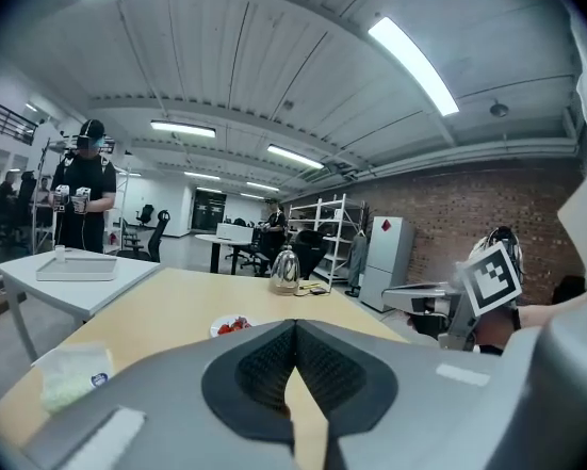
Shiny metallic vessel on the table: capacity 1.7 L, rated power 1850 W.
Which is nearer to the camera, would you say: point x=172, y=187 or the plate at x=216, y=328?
I'd say the plate at x=216, y=328.

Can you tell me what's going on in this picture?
A dark gripper reaches over a light wooden table holding a shiny metallic kettle-like object and a plate of red items, in a large workshop-like office where a person in black stands at the left wearing gear on their head and hands.

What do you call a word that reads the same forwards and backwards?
A palindrome

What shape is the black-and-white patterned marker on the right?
Square

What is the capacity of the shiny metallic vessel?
1.7 L

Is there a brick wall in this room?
Yes, there is a brick wall on the right side of the room.

